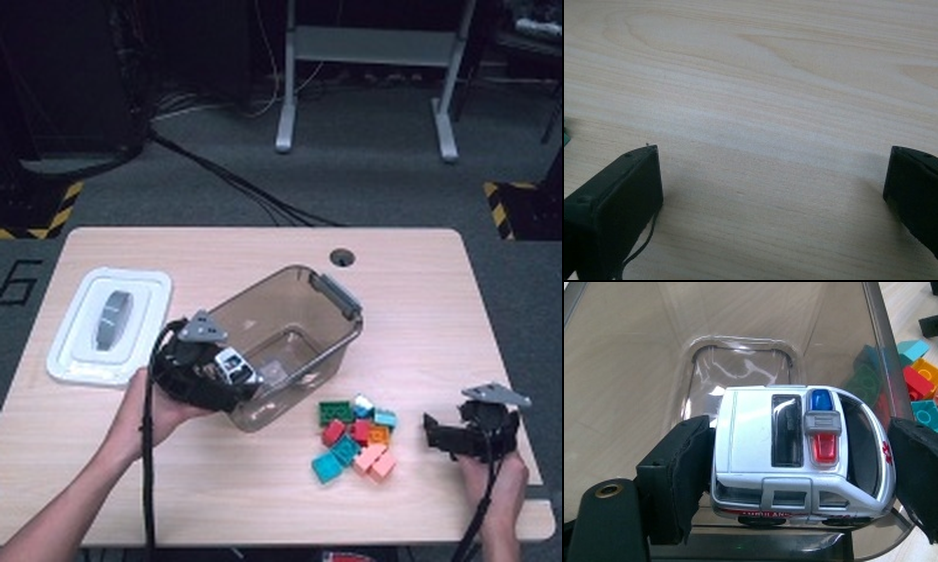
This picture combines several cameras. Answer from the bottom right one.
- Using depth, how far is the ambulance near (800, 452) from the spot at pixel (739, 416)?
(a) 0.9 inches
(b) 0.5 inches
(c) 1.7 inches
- a
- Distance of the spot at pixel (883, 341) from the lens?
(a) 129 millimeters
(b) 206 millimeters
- a
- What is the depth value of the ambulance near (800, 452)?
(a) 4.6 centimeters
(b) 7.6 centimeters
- b
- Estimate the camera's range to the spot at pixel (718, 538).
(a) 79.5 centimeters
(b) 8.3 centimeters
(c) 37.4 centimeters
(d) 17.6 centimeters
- b
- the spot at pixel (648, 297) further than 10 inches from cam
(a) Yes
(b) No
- b
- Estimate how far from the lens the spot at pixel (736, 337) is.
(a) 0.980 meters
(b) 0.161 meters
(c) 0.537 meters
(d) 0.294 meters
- d
